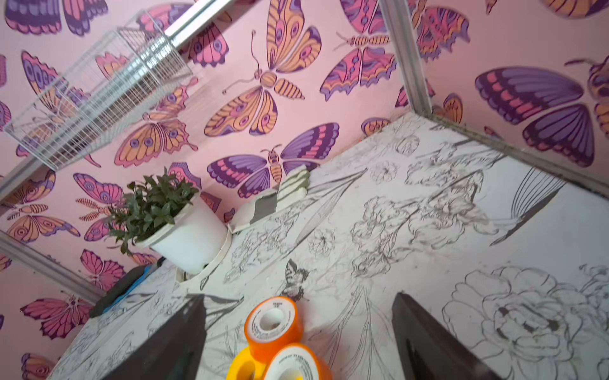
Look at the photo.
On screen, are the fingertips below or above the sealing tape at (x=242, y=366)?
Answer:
Above.
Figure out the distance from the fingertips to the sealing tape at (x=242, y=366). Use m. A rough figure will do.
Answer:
0.25
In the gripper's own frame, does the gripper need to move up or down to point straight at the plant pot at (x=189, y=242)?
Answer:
down
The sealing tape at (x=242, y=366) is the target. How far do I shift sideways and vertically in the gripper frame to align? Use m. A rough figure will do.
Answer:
0.07 left, 0.22 down
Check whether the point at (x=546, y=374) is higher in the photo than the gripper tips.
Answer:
No.
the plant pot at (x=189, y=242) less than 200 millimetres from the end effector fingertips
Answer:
No.
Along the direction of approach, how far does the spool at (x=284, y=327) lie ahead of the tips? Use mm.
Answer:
98
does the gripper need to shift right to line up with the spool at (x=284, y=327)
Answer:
No.
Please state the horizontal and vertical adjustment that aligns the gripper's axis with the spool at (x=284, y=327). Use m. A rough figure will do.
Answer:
0.02 left, 0.17 down
